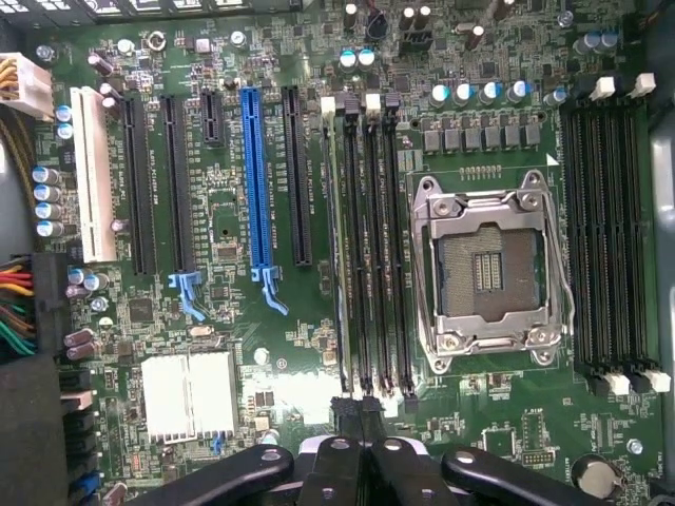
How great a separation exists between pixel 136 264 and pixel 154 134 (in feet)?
0.224

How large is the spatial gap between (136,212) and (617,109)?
253 millimetres

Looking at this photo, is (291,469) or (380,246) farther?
(380,246)

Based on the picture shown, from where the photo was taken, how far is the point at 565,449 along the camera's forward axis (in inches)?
8.71

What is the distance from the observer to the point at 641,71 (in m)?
0.217

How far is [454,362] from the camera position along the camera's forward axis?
0.219 metres

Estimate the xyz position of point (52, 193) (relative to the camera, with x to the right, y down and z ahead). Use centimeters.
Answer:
(-14.5, -3.3, 21.0)

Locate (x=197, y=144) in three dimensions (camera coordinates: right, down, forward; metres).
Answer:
(-0.073, -0.059, 0.216)

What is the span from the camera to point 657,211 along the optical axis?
21.7cm

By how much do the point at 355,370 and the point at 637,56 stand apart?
0.731 ft

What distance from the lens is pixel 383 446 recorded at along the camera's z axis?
0.100 m

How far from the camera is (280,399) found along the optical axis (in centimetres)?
21.9

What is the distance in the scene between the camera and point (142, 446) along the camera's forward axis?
219 millimetres

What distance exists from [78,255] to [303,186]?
0.121m

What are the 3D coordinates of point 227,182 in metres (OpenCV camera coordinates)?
(-0.057, -0.039, 0.216)

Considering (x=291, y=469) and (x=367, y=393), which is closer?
(x=291, y=469)

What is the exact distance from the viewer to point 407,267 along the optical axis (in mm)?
217

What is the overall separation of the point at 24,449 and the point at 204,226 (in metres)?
0.123

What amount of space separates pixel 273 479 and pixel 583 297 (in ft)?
0.637

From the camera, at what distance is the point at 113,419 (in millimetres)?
218

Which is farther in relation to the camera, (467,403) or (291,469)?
(467,403)
